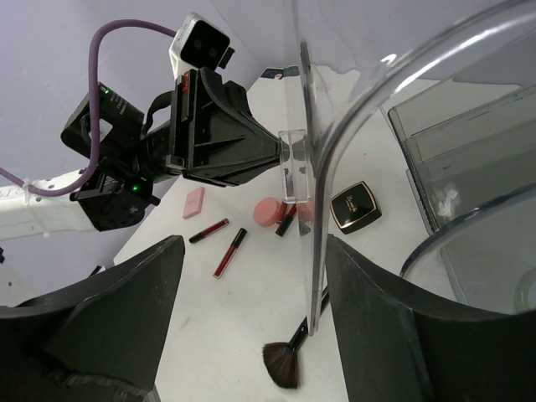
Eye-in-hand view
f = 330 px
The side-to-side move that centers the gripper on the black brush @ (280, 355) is 22 millimetres right.
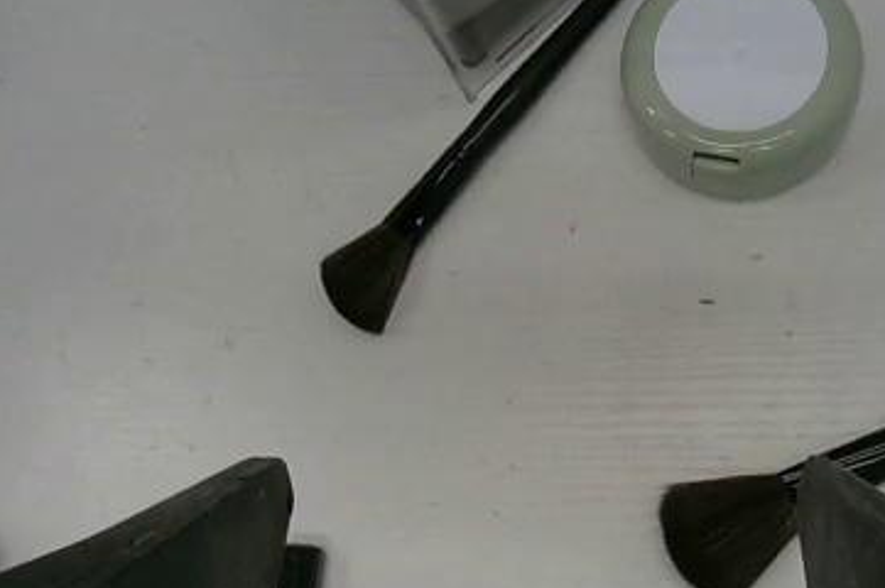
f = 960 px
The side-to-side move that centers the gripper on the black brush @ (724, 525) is 49 millimetres right.
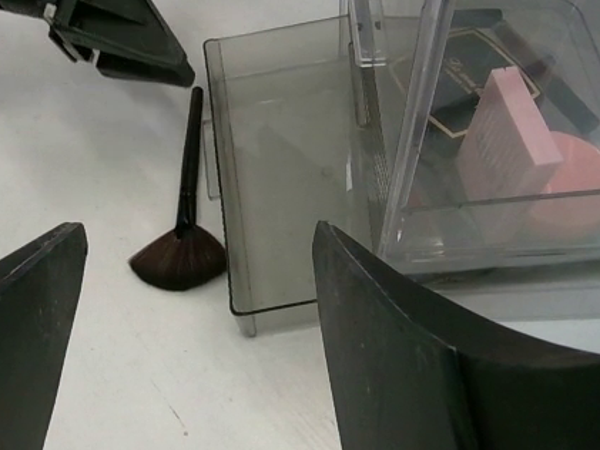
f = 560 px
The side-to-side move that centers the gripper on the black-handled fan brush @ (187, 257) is 20 millimetres left.
